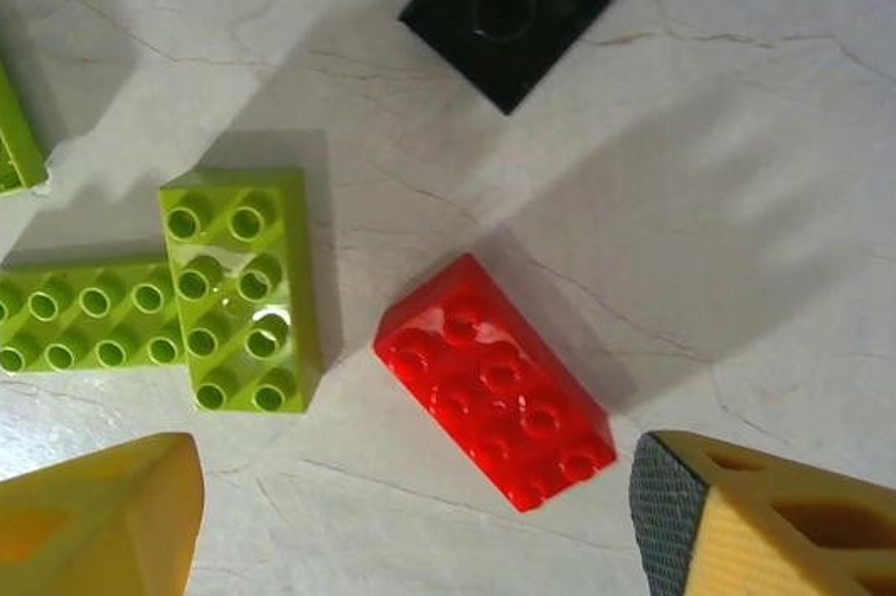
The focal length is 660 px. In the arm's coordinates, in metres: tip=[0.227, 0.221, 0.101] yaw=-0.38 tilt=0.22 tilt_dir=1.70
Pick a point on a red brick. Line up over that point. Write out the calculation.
Red brick: at (494, 379)
Where the gripper would land: (448, 284)
Gap right in the picture ~ 0.012 m
Gap up in the picture ~ -0.022 m
Picture right, in the arm's axes = (cos(yaw), sin(yaw)) = (cos(-0.38), sin(-0.38)) = (0.929, -0.371)
Picture up, in the arm's axes = (-sin(yaw), cos(yaw)) = (0.371, 0.929)
Move = gap right * picture right + gap up * picture up = 0.012 * (0.929, -0.371) + (-0.022) * (0.371, 0.929) = (0.003, -0.025) m
Goal = tip + move = (0.227, 0.221) + (0.003, -0.025) = (0.230, 0.196) m
Length of the move = sqrt(0.003**2 + (-0.025)**2) = 0.025 m
Lined up before the move (within 0.02 m)? 0.025 >= 0.02, so no
